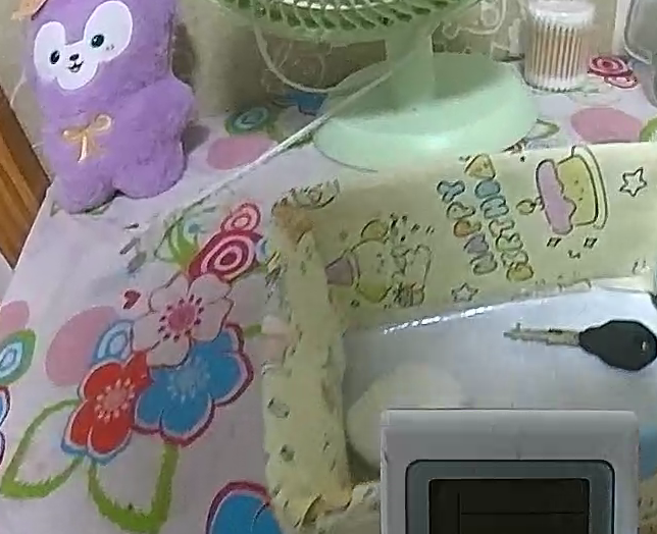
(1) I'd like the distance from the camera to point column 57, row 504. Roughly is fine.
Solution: 31cm
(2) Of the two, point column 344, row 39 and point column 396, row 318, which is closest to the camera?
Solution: point column 396, row 318
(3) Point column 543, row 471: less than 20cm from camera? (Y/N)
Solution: Y
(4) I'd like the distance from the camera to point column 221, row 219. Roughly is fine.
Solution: 45cm
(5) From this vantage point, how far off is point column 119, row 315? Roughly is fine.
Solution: 40cm
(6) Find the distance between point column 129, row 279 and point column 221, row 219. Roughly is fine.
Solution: 8cm
